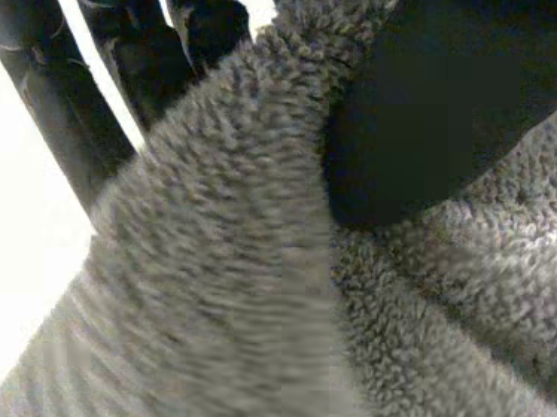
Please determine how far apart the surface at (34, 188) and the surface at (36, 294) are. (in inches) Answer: It comes to 8.1 in.
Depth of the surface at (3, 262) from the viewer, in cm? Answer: Depth: 46.7 cm.
